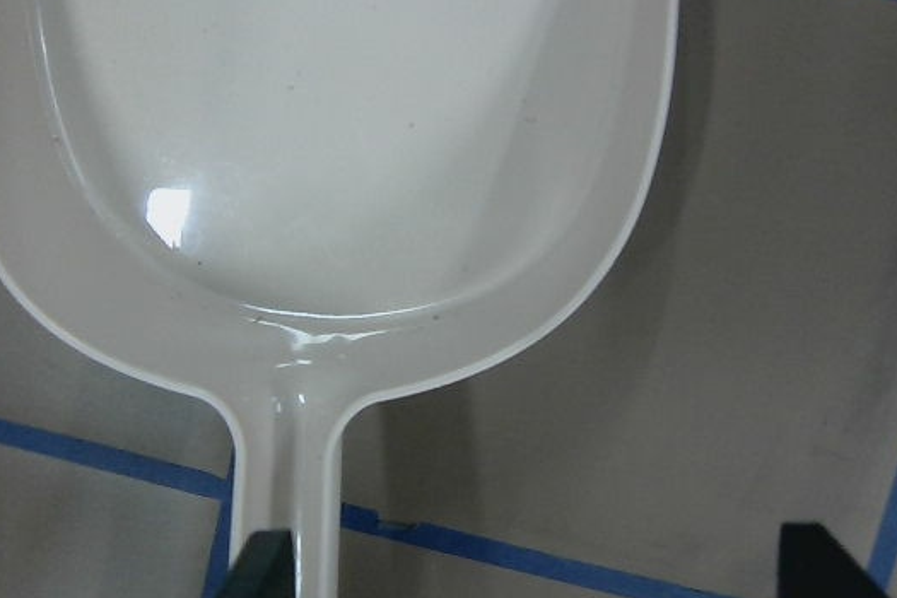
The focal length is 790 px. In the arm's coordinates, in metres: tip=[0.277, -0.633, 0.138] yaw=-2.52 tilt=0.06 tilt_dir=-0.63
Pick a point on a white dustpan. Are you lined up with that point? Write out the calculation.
White dustpan: at (303, 151)
Going straight down, the gripper lands at: (517, 398)
Error right in the picture: about -0.076 m
Error up in the picture: about 0.094 m
Picture right, in the arm's axes = (cos(yaw), sin(yaw)) = (cos(-2.52), sin(-2.52)) = (-0.813, -0.582)
Picture up, in the arm's axes = (-sin(yaw), cos(yaw)) = (0.582, -0.813)
Move = error right * picture right + error up * picture up = -0.076 * (-0.813, -0.582) + 0.094 * (0.582, -0.813) = (0.116, -0.032) m
Target = tip + move = (0.277, -0.633) + (0.116, -0.032) = (0.393, -0.665) m
Distance to move = sqrt(0.116^2 + (-0.032)^2) = 0.120 m
Lined up (within 0.02 m)? 0.120 >= 0.02, so no
